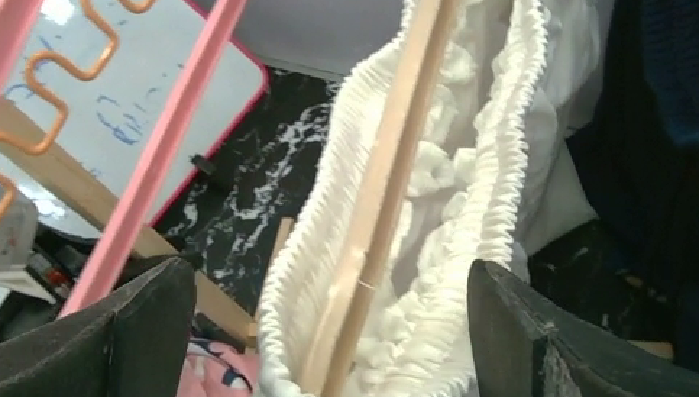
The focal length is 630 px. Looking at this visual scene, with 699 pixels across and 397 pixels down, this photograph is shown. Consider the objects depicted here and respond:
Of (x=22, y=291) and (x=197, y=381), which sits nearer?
(x=22, y=291)

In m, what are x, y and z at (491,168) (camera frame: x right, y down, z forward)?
(0.039, -0.008, 0.173)

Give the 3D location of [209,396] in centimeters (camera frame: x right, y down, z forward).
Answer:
(-12.5, 17.7, 56.3)

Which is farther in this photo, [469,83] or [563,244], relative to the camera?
[563,244]

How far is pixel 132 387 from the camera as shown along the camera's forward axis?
10.7 cm

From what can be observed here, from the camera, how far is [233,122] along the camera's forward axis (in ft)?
2.507

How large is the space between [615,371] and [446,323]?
8.2 centimetres

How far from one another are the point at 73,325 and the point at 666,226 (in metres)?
0.462

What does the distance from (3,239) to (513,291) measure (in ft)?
1.091

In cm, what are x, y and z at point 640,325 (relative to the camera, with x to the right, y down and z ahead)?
(25.5, 11.1, 54.2)

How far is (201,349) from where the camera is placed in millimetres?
579

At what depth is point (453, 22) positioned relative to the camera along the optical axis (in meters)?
0.183

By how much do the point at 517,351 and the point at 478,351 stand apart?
0.033 meters

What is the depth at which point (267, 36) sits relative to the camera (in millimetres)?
854

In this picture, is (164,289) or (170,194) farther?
(170,194)

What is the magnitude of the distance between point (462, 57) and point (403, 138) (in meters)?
0.042

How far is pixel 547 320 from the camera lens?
0.100m

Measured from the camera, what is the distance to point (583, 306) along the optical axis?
0.566 m

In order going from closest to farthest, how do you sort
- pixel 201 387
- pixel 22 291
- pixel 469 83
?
pixel 469 83
pixel 22 291
pixel 201 387

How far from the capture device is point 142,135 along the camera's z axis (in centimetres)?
72.6

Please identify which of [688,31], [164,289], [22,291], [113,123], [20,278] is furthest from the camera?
[113,123]

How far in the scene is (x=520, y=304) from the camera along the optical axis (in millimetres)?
107

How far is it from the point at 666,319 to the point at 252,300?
40.3 cm
